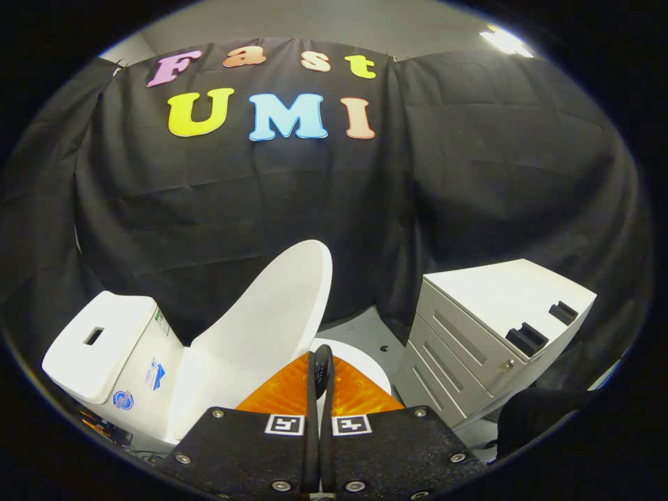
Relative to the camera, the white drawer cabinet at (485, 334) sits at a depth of 32.8 cm.
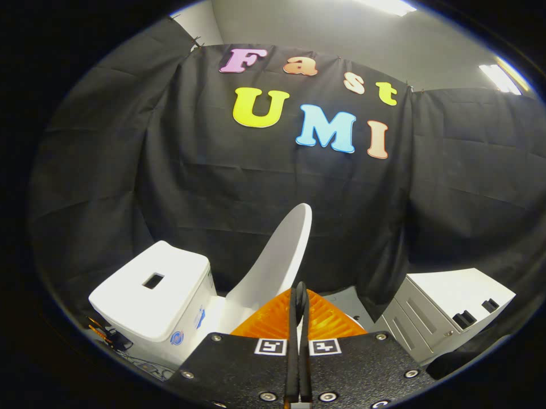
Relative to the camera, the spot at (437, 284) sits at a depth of 37.5 cm.
